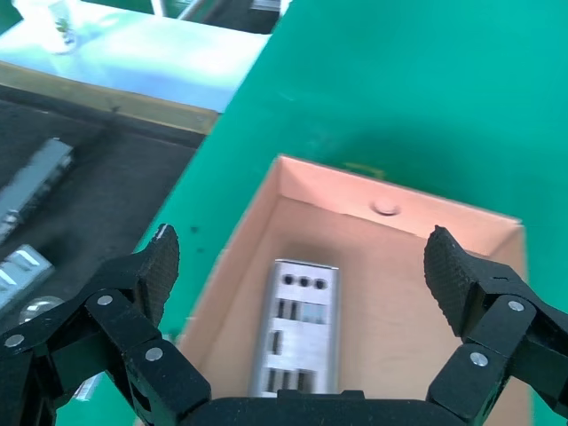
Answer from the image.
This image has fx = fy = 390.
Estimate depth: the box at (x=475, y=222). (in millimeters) Estimated at 287 millimeters.
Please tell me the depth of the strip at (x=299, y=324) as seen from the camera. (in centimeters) Estimated at 26.3 centimeters.
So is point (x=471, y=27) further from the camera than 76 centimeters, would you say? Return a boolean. false
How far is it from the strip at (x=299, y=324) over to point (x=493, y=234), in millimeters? It's about 162 millimeters.
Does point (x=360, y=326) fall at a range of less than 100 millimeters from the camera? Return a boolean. false
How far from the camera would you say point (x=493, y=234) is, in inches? Its depth is about 11.5 inches.
